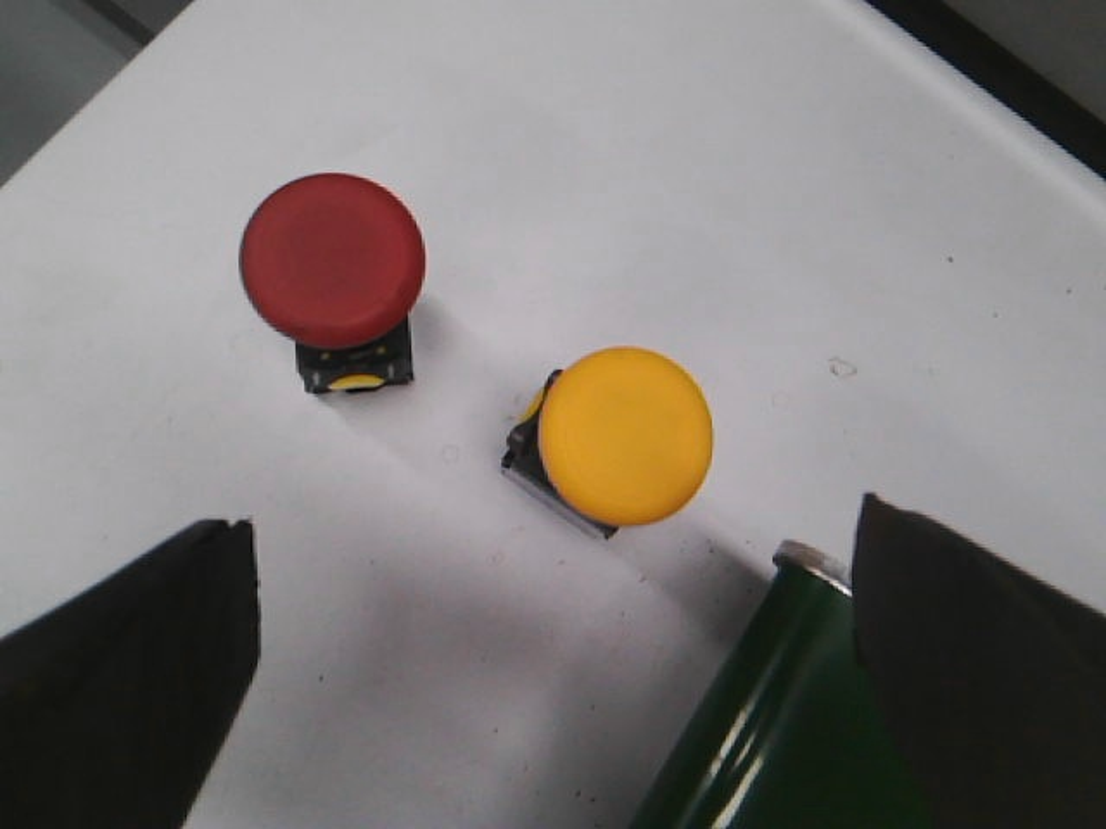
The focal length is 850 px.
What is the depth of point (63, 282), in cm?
24.4
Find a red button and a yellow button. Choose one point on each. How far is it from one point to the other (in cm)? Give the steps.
Red button: pixel (330, 265), depth ≈ 18.1 cm
Yellow button: pixel (624, 434), depth ≈ 18.2 cm
Difference across the image ≈ 7.2 cm
Depth difference = 18.2 − 18.1 = 0.1 cm
Total distance = √(difference across the image² + depth difference²) = √(7.2² + 0.1²) = 7.2 cm
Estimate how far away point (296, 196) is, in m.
0.182
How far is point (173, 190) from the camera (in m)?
0.254
